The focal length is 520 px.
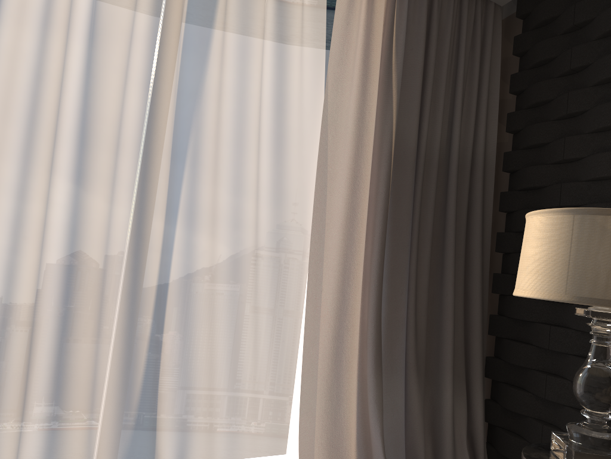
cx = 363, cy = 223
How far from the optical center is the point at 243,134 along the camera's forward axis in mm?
2008

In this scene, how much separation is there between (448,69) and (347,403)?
5.40 ft

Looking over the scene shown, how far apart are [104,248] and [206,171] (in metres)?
0.43

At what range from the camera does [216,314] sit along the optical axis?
1.97 metres

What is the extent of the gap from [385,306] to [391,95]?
3.03 feet

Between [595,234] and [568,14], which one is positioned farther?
[568,14]

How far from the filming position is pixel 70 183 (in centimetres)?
173

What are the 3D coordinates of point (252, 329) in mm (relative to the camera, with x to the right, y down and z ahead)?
(-426, 405, 2020)

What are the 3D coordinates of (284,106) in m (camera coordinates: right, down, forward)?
(-0.31, -0.47, 2.11)

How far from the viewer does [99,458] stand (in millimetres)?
1772

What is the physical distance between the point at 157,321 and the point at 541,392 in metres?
1.53

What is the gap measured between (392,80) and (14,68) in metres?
1.41

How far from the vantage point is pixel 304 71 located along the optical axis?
2.18 m

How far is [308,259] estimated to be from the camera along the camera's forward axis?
7.13 feet

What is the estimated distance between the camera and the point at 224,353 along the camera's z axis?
198 centimetres

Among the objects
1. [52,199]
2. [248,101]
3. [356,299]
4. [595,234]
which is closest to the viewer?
[595,234]

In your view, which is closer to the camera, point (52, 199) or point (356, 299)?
point (52, 199)

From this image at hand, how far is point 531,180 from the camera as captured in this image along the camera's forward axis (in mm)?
2386

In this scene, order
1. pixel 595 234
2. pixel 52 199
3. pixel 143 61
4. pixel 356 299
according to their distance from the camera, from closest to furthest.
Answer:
pixel 595 234 < pixel 52 199 < pixel 143 61 < pixel 356 299

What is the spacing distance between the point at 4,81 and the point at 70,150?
0.27 meters

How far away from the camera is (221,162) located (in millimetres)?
1990

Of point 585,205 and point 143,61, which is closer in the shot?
point 143,61

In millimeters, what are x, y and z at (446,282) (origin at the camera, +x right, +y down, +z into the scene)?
(381, 265, 2401)
